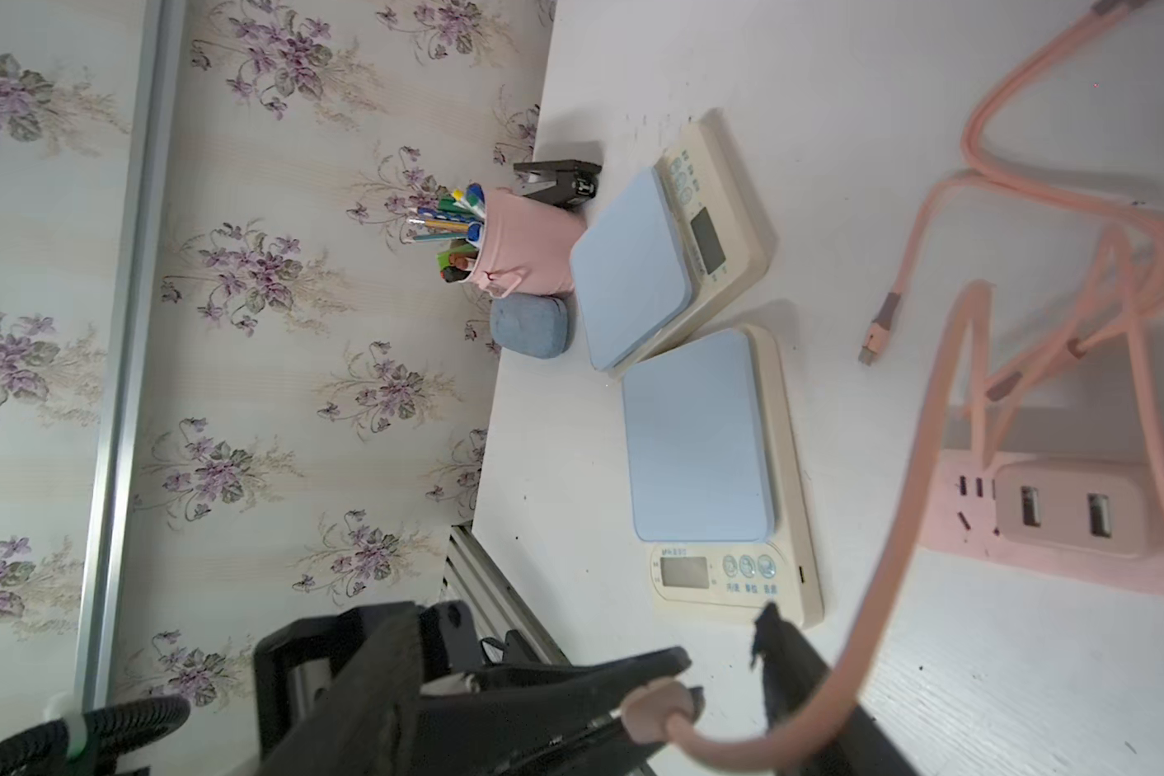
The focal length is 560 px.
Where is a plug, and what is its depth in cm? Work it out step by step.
Pixel: (1077, 505)
Edges: (1082, 550), (1090, 461)
Apparent span = √((1090 − 1082)² + (550 − 461)²) = 89 px
Physical span ≈ 3.0 cm
Distance from the camera = focal length × physical span / apparent span = 560 × 3.0 / 89 = 18.9 cm
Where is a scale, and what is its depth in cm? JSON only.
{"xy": [709, 435], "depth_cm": 36.6}
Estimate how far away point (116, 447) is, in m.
0.558
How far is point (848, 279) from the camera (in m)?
0.332
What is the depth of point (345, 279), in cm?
67.4
